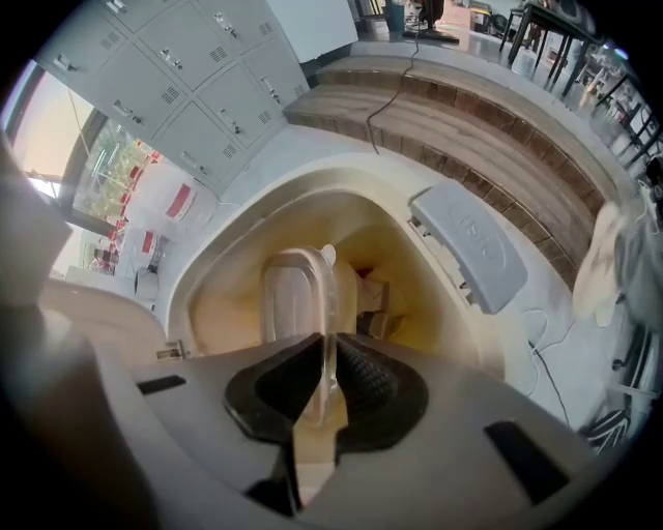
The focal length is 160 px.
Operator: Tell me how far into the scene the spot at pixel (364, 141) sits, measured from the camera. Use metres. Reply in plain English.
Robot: The spot at pixel (364, 141) has a depth from the camera of 0.590 metres.
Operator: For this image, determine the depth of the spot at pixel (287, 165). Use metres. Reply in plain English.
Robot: The distance from the camera to the spot at pixel (287, 165) is 0.698 metres.
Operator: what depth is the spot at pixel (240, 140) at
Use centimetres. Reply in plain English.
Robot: The z-distance from the camera to the spot at pixel (240, 140) is 70.2 centimetres.
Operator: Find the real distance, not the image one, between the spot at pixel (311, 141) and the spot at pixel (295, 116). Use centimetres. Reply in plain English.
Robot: The distance separating the spot at pixel (311, 141) and the spot at pixel (295, 116) is roughly 23.6 centimetres.
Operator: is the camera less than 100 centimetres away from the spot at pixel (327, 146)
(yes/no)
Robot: yes
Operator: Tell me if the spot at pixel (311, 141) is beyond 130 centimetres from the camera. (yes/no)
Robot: no
